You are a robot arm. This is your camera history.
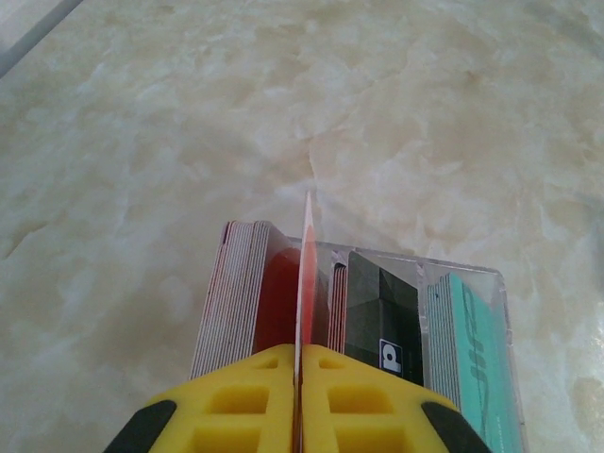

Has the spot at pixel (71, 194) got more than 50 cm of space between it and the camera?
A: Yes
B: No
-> B
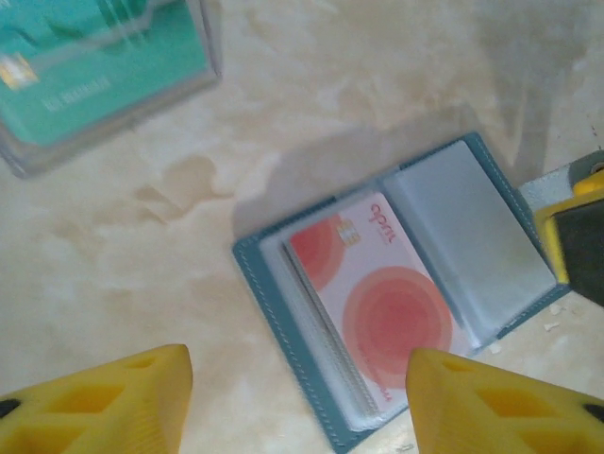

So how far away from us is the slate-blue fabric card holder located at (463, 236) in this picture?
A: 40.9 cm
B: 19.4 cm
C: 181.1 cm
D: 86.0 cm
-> B
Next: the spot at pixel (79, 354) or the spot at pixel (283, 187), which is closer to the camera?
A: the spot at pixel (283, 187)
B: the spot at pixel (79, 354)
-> B
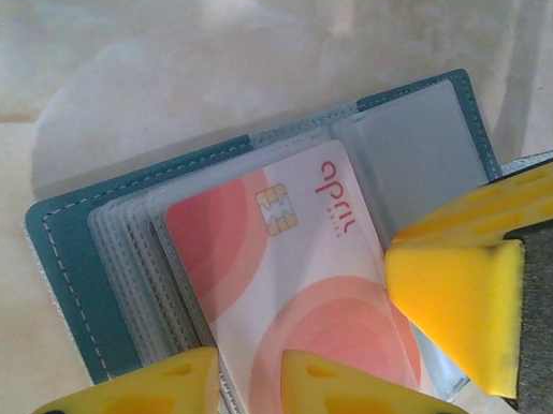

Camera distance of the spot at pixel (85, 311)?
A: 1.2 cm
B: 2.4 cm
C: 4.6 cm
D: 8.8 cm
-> D
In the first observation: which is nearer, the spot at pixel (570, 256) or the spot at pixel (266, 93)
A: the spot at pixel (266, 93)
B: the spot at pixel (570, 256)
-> B
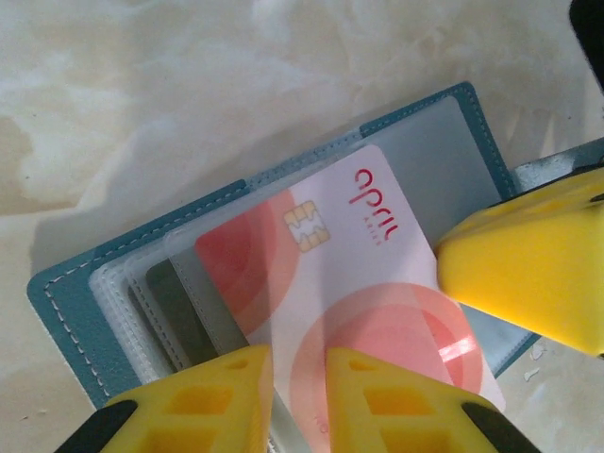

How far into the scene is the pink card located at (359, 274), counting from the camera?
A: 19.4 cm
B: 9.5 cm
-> B
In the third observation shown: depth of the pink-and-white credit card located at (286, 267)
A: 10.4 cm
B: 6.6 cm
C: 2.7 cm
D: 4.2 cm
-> A
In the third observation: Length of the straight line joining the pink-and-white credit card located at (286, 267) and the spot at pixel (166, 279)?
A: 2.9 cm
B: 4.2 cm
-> A
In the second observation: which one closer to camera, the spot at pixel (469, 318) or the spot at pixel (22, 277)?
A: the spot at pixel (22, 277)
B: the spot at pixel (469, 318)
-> A
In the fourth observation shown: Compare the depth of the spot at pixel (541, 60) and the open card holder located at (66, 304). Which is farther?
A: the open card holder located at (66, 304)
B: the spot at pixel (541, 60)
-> B
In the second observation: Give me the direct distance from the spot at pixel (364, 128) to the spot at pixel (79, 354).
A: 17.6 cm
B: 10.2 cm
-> A
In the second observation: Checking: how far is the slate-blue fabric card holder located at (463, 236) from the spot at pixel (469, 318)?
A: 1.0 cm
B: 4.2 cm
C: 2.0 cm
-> B
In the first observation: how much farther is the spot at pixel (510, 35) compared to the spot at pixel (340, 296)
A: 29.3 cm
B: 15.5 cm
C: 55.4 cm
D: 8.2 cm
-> B
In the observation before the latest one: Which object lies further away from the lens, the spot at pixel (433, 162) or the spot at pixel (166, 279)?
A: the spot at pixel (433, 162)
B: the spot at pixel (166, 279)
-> A
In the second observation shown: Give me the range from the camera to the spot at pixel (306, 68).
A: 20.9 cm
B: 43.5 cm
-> A
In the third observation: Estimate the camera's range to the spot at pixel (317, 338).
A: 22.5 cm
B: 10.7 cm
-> B
